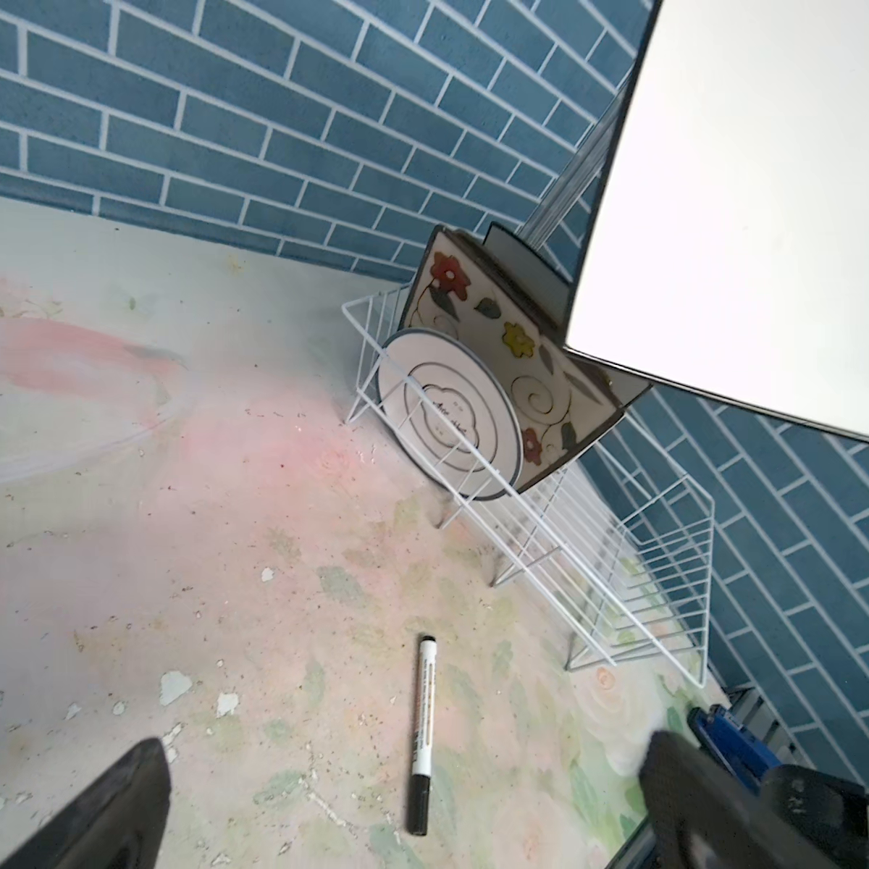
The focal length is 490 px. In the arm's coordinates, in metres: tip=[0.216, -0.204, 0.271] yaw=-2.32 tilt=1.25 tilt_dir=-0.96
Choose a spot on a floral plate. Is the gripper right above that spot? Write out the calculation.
Floral plate: pixel (511, 353)
Spot straight below the gripper: below the picture
Gap right in the picture ~ 0.170 m
Gap up in the picture ~ 0.343 m
Picture right, in the arm's axes = (cos(yaw), sin(yaw)) = (cos(-2.32), sin(-2.32)) = (-0.681, -0.732)
Picture up, in the arm's axes = (-sin(yaw), cos(yaw)) = (0.732, -0.681)
Move = gap right * picture right + gap up * picture up = 0.170 * (-0.681, -0.732) + 0.343 * (0.732, -0.681) = (0.135, -0.358) m
Target = tip + move = (0.216, -0.204) + (0.135, -0.358) = (0.351, -0.562) m
Distance to move = sqrt(0.135**2 + (-0.358)**2) = 0.383 m
Lined up (within 0.02 m)? 0.383 >= 0.02, so no
